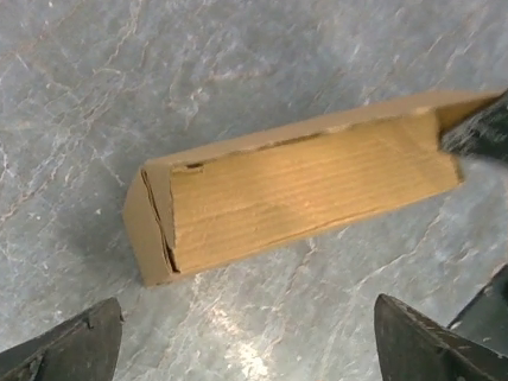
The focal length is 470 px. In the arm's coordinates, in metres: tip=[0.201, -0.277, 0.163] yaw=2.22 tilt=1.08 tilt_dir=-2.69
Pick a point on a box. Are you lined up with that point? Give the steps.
Box: pixel (215, 204)
Going straight down, the gripper lands at: (165, 322)
Offset right in the image ≈ 0.008 m
Offset up in the image ≈ 0.053 m
Image right, in the arm's axes = (cos(yaw), sin(yaw)) = (cos(2.22), sin(2.22)) = (-0.605, 0.797)
Image up, in the arm's axes = (-sin(yaw), cos(yaw)) = (-0.797, -0.605)
Move = offset right * image right + offset up * image up = 0.008 * (-0.605, 0.797) + 0.053 * (-0.797, -0.605) = (-0.047, -0.026) m
Goal = tip + move = (0.201, -0.277) + (-0.047, -0.026) = (0.154, -0.303) m
Distance to move = sqrt((-0.047)^2 + (-0.026)^2) = 0.054 m
Lined up (within 0.02 m)? 0.054 >= 0.02, so no
